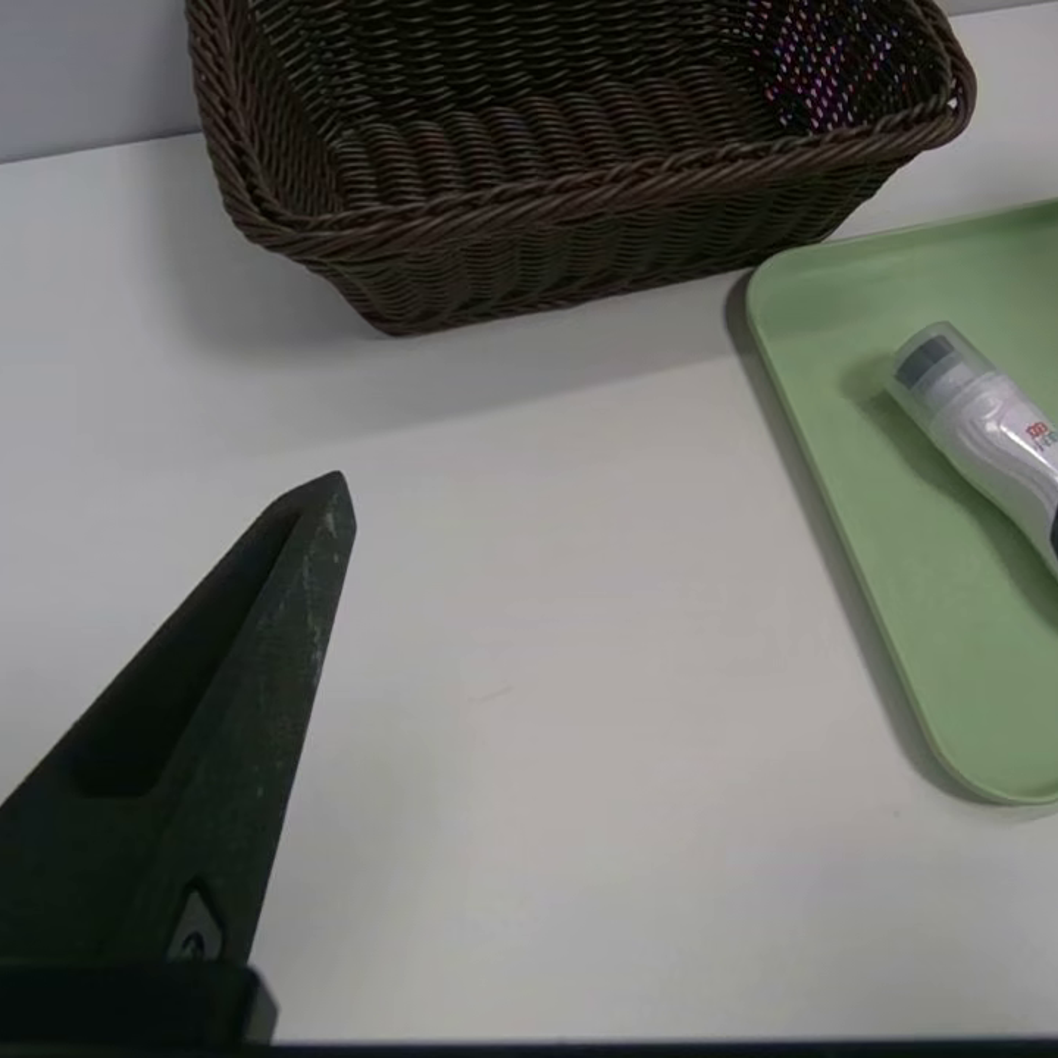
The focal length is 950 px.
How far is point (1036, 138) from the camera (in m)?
0.513
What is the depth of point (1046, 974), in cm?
31.6
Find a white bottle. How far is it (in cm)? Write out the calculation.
Position in the image: (961, 398)
Edges: (970, 480), (1043, 414)
Size in the image = √((1043 - 970)² + (480 - 414)²) = 98 px
Physical size ≈ 3.8 cm
Distance = focal length × physical size / size in the image = 950 × 3.8 / 98 = 36.8 cm
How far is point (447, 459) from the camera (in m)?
0.405
